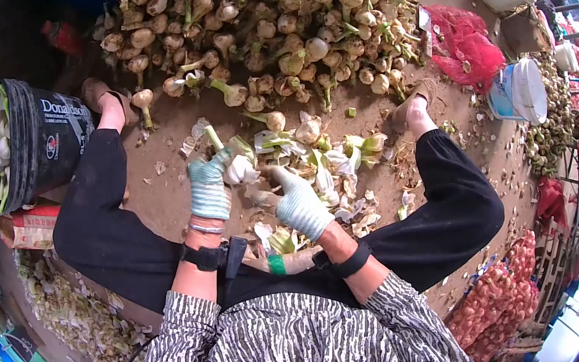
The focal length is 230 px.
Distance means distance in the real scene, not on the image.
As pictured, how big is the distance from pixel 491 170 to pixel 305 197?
96.5 centimetres

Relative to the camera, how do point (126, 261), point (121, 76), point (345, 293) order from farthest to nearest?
point (121, 76)
point (345, 293)
point (126, 261)

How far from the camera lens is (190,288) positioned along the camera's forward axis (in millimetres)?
284

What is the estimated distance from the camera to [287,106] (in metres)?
0.58

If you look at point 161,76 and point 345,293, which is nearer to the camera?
point 345,293

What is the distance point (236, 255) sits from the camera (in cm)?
34.2

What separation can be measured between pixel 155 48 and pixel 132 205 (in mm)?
450

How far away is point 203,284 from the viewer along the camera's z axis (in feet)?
0.98

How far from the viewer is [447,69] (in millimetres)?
601

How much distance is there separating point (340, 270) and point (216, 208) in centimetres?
20.6

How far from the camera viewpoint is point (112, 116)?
16.55 inches

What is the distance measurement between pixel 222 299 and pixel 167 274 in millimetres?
99

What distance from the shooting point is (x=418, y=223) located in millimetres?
353

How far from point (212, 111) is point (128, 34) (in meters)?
0.32

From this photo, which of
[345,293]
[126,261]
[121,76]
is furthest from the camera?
[121,76]

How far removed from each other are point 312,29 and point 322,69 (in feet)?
0.36

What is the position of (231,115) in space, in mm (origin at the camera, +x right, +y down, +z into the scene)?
(-147, -166, 560)

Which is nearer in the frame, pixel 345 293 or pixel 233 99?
pixel 345 293

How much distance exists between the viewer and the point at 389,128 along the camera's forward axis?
624 mm

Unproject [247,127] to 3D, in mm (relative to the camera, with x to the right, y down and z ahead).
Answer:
(-106, -137, 573)

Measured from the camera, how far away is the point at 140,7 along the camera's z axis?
34.3 centimetres

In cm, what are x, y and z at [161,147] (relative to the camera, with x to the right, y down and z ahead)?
(-34.5, -8.9, 55.2)
